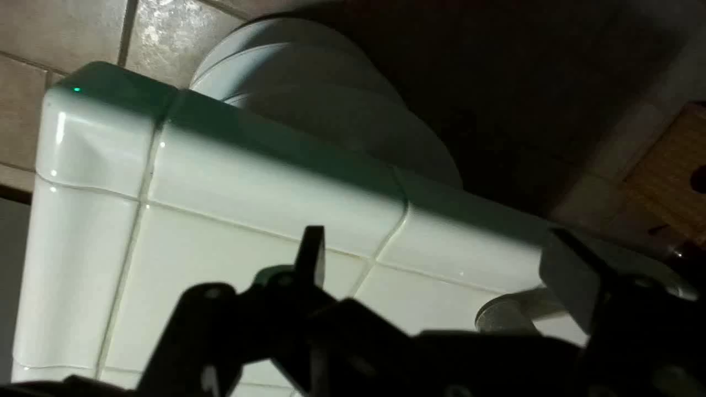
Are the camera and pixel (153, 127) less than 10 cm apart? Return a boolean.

False

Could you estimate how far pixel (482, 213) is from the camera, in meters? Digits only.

0.306

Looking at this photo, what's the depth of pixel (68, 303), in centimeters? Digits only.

25.9

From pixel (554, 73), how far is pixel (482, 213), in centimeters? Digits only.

109.4

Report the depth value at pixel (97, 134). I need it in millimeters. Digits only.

208

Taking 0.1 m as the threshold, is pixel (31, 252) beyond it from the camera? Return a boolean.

True

